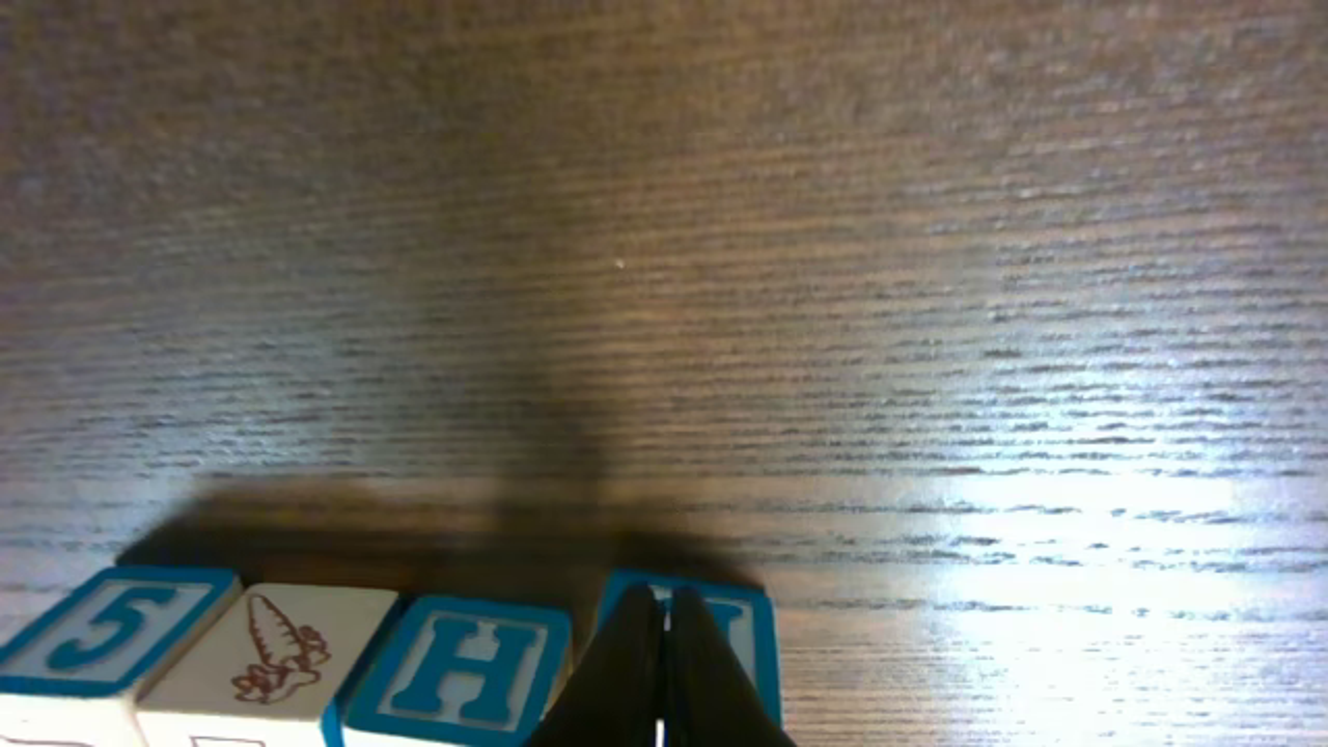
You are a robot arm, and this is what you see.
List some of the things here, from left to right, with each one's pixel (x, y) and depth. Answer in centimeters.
- white and blue letter block: [75, 675]; 10.6 cm
- white and blue letter block: [467, 673]; 10.9 cm

